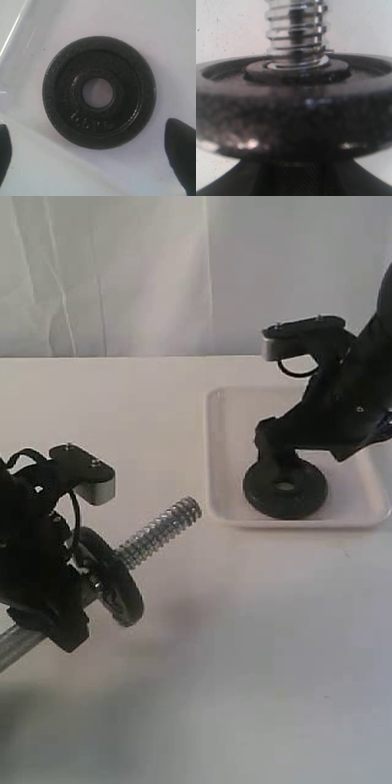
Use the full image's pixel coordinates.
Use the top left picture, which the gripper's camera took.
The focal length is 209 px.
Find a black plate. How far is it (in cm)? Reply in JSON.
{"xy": [100, 90], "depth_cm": 17.6}
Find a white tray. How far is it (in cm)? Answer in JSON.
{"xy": [8, 55], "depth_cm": 18.5}
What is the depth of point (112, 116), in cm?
16.7
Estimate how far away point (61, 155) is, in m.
0.179
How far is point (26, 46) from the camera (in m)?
0.185
